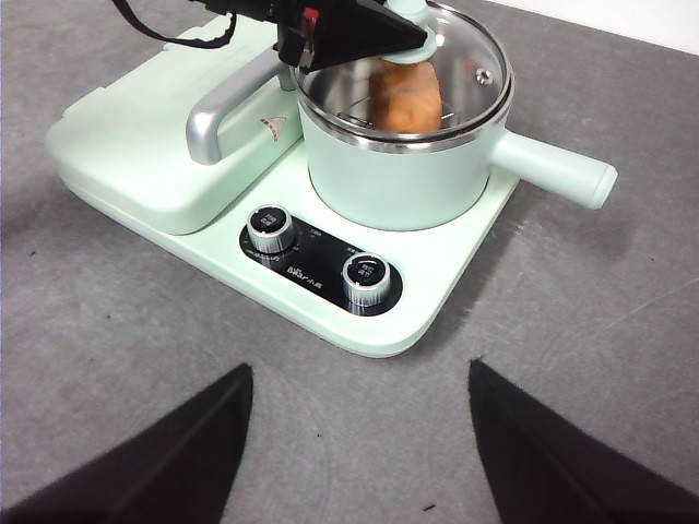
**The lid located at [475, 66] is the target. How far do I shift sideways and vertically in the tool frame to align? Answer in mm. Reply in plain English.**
To center the lid located at [475, 66] on the tool axis, the gripper moves 86 millimeters right and 74 millimeters up.

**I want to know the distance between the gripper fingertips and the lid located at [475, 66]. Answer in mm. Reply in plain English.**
Around 307 millimeters to the lid located at [475, 66].

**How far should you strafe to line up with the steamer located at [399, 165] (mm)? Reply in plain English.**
27 millimeters right, more or less.

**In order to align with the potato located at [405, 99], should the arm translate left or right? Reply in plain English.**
Right, no doubt.

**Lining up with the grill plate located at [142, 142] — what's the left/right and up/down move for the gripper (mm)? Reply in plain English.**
Go 173 millimeters left and 17 millimeters up.

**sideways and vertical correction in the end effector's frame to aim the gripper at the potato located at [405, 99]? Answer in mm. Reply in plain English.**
The gripper should go 33 millimeters right and 52 millimeters up.

